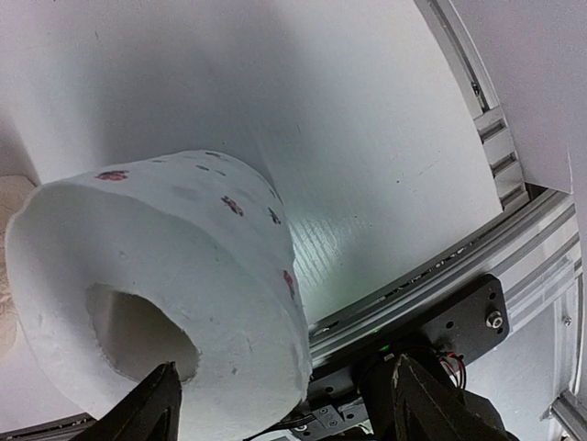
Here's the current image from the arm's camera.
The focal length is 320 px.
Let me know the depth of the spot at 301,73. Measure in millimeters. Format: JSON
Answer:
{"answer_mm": 173}
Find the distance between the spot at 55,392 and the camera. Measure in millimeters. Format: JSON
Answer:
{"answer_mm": 236}
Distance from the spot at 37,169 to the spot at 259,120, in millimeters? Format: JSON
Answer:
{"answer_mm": 169}
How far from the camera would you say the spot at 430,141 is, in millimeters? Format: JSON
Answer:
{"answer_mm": 187}
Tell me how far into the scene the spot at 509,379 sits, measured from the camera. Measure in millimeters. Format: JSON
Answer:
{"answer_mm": 242}
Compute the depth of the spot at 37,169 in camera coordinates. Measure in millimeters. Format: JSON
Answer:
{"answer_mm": 180}
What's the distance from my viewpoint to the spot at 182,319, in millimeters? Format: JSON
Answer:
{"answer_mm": 84}
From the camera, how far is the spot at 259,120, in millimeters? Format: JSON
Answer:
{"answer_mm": 180}
